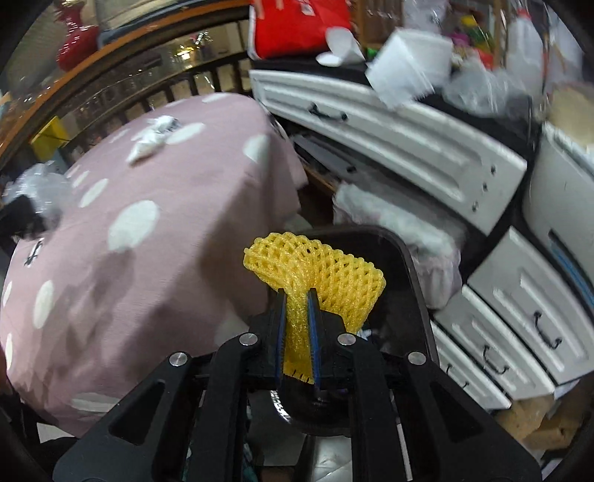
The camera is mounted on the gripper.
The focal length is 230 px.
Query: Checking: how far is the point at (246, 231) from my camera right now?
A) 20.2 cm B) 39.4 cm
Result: A
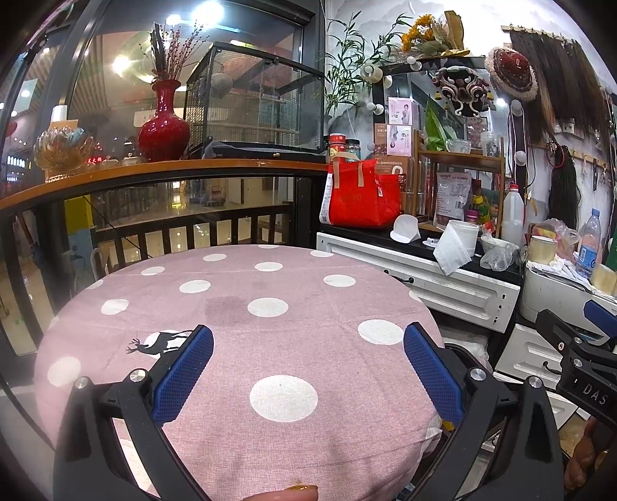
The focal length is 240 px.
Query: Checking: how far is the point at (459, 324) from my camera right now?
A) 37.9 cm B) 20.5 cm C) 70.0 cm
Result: C
